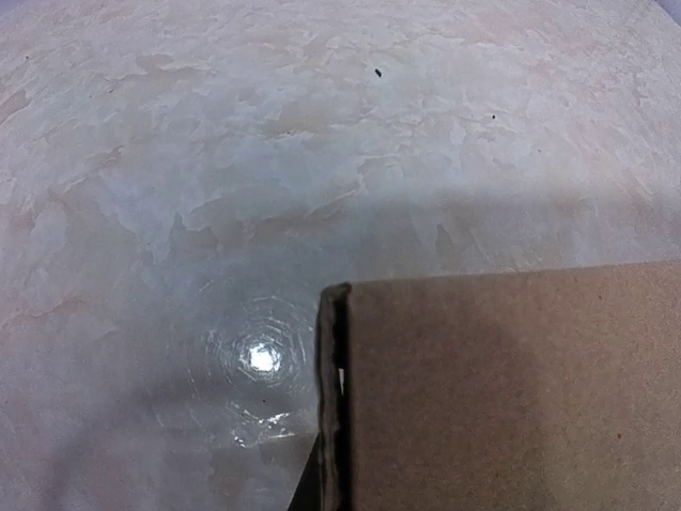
Query: At what distance from the camera does the point at 65,460 appear, in centimetres?
Result: 10.6
Query: At what distance from the camera does the point at 627,391 appear, in centimetres?
Result: 4.4
Query: At what distance from the camera does the point at 173,491 appear, in centimetres?
Result: 10.8
Query: At what distance from the camera does the point at 122,443 appear, in centimetres?
Result: 11.3
Query: At what distance from the camera does the point at 391,21 appear, in centimetres?
Result: 20.9
